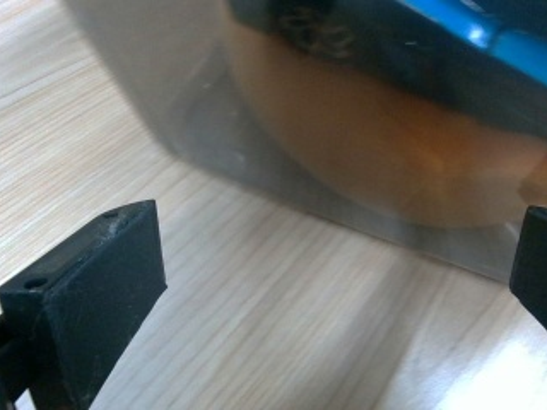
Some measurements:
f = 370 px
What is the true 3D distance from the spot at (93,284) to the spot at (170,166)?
0.100 metres.

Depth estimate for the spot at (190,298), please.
0.139 metres.

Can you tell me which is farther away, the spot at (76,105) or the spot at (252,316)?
The spot at (76,105).

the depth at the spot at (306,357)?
0.128 metres.

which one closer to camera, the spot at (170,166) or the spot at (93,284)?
The spot at (93,284).

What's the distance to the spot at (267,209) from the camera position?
0.155 metres.

